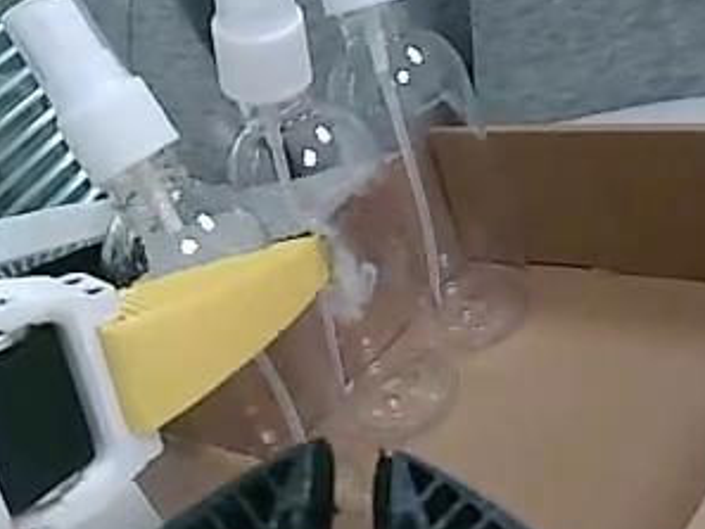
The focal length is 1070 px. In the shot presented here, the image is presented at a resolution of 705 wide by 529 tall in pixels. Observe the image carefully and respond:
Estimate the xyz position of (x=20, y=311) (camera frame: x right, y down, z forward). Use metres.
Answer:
(-0.065, 0.010, 0.215)

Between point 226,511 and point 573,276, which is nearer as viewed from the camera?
point 226,511

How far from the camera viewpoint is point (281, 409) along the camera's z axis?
0.31m

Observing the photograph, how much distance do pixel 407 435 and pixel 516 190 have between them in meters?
0.09

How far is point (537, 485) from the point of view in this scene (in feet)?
0.94

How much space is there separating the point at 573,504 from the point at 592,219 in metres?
0.11

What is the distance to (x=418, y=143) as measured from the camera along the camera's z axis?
0.33 meters

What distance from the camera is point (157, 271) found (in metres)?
0.26

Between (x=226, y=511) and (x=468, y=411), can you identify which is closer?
(x=226, y=511)

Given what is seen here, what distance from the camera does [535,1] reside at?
1.330 feet

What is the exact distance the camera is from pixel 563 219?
354mm

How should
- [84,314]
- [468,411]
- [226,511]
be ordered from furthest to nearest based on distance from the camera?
[468,411], [84,314], [226,511]

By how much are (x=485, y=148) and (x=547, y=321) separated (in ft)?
0.20

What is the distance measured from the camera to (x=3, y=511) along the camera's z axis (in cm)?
20.9

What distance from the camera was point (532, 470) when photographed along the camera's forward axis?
291 millimetres

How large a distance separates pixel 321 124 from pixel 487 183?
0.08 metres

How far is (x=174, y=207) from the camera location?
0.852ft

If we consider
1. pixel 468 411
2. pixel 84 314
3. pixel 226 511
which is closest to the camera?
pixel 226 511

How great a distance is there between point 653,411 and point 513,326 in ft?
0.22

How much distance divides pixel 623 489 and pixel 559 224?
111 mm

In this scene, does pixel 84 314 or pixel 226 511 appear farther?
pixel 84 314

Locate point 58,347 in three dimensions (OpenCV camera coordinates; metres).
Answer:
(-0.060, 0.017, 0.220)

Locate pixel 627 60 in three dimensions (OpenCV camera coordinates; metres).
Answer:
(0.105, -0.078, 0.413)
